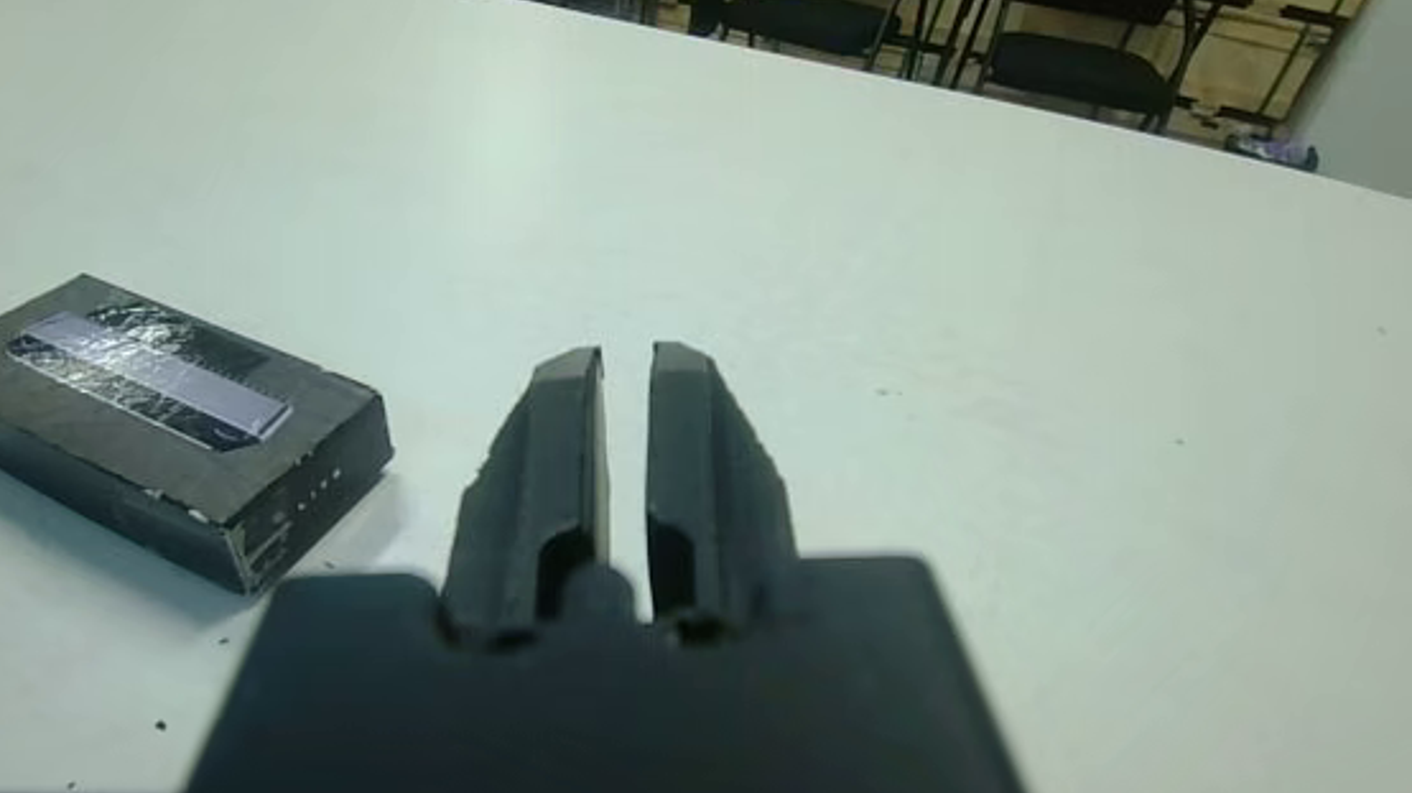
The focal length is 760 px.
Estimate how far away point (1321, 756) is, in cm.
18.0
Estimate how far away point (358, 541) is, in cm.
20.4
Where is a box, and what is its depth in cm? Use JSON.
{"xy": [215, 447], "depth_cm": 18.8}
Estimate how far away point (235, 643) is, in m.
0.176
